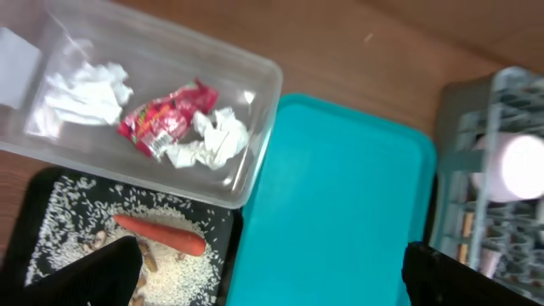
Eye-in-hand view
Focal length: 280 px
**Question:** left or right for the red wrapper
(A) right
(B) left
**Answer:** B

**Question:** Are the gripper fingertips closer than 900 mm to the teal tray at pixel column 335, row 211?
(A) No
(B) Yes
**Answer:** B

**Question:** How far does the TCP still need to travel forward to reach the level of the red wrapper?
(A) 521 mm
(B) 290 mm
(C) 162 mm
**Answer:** B

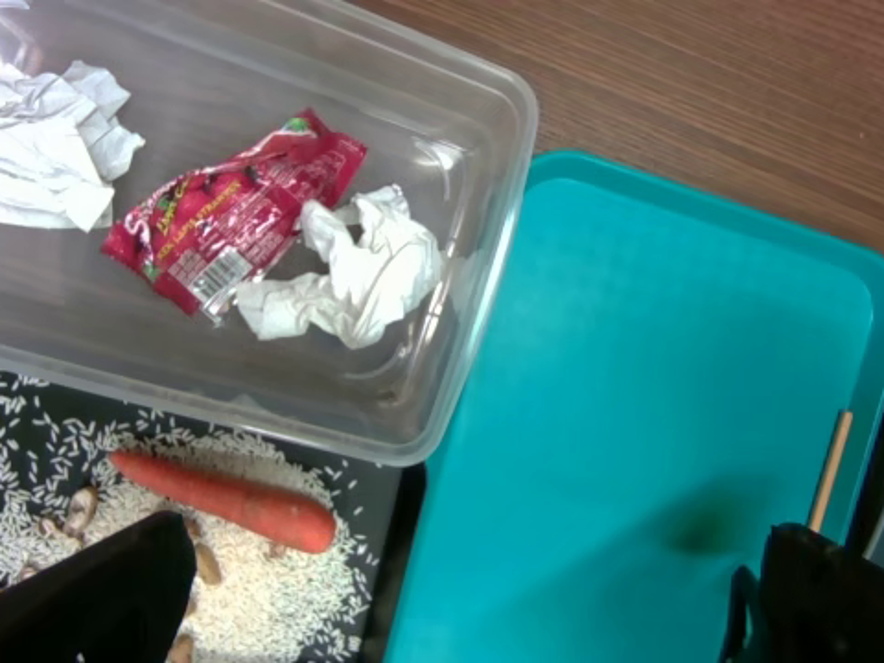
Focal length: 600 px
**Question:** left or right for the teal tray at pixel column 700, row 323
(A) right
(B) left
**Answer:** A

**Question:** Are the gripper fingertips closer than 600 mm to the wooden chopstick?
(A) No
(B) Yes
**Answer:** B

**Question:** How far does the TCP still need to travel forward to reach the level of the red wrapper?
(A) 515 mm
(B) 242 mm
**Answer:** B

